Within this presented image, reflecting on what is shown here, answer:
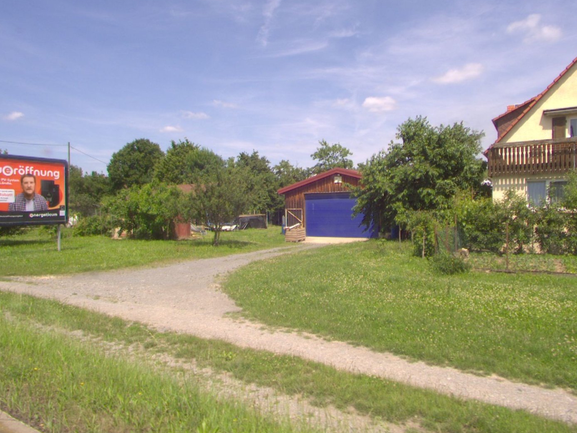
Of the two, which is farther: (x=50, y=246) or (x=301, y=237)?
(x=301, y=237)

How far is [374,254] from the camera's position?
1568 centimetres

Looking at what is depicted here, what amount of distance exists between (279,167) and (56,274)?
51917 millimetres

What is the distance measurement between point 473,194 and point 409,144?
5603mm

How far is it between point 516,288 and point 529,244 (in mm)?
7994

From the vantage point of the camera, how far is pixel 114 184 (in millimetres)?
61554

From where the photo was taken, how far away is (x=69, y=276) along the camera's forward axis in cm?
1318

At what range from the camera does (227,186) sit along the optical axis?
22776 millimetres

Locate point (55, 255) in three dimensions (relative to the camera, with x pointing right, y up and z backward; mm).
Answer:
(-9442, -1525, -16918)

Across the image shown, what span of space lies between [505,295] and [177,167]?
53707 millimetres

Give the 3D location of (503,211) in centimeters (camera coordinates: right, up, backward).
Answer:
(858, 18, -1610)

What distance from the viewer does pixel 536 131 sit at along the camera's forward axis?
18488mm

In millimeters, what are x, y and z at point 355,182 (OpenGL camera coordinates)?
(4848, 2363, -29442)

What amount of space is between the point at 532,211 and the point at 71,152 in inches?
2430

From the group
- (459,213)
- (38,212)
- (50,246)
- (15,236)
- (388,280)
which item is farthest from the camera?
(15,236)

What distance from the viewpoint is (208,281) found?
38.6 ft

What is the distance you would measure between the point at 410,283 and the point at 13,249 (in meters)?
18.3

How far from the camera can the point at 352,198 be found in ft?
82.3

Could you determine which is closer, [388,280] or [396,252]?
[388,280]

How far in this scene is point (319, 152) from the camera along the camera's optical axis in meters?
63.0

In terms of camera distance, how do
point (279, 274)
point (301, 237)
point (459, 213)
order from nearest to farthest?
point (279, 274)
point (459, 213)
point (301, 237)

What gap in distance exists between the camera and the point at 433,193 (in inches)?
813

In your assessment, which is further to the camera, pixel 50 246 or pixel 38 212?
pixel 50 246
